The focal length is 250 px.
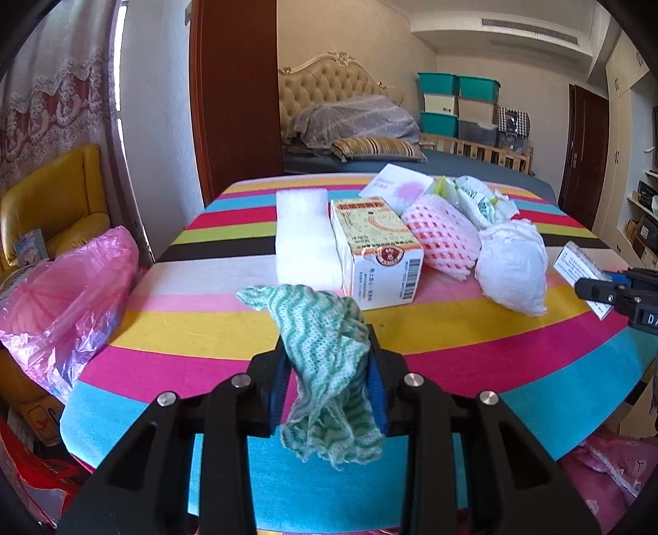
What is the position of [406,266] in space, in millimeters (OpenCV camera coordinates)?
(54, -3, 168)

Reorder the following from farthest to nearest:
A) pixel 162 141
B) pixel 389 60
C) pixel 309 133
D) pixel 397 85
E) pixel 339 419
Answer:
pixel 397 85 → pixel 389 60 → pixel 309 133 → pixel 162 141 → pixel 339 419

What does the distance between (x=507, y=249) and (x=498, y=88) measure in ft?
12.080

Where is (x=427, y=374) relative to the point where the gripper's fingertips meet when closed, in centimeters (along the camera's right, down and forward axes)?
(6.1, 2.9, 0.8)

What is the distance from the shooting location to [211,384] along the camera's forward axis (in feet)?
0.439

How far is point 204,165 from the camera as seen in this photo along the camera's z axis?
611mm

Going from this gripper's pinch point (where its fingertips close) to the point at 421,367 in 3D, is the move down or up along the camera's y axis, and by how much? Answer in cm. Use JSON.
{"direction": "down", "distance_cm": 2.6}

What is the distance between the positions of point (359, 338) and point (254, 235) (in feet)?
0.776

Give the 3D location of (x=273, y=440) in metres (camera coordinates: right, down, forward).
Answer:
(-0.029, 0.088, 0.109)

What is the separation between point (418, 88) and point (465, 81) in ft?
2.544

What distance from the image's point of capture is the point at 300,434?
0.275ft

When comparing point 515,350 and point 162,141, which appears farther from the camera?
point 162,141

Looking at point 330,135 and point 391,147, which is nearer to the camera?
point 391,147

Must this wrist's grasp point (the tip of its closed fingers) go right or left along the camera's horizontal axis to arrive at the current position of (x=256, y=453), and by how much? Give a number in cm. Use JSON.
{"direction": "left", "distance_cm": 3.7}

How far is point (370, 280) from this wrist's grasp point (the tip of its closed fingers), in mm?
57

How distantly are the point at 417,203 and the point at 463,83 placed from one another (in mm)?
3622

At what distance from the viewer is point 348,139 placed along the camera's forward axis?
4.772 ft

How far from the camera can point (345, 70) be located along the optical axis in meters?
1.911

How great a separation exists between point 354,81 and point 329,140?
111.2 centimetres

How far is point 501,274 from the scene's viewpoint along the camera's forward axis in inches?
6.37

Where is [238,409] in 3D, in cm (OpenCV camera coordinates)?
(-2.7, 4.2, 6.5)

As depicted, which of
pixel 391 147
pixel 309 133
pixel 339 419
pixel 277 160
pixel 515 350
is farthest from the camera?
pixel 309 133

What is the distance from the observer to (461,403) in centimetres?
7.0

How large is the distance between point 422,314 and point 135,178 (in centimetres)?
156.6

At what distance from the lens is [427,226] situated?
0.640 ft

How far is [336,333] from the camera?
0.095 metres

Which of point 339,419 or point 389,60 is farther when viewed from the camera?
point 389,60
